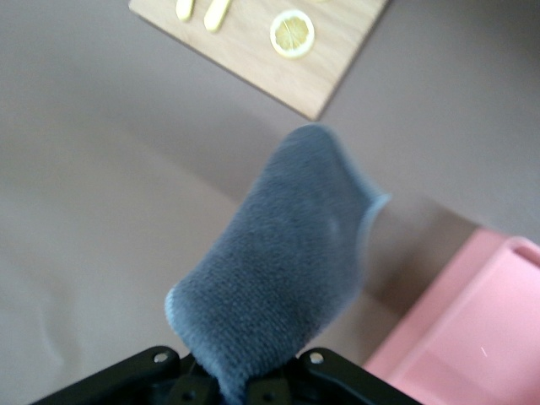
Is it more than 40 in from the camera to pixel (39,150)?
No
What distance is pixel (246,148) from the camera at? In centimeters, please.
50.2 cm
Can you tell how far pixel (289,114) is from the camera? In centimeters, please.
47.9 cm
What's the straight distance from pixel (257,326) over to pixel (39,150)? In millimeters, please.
644 mm
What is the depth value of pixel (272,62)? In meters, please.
0.464 m
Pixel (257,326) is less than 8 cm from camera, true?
No
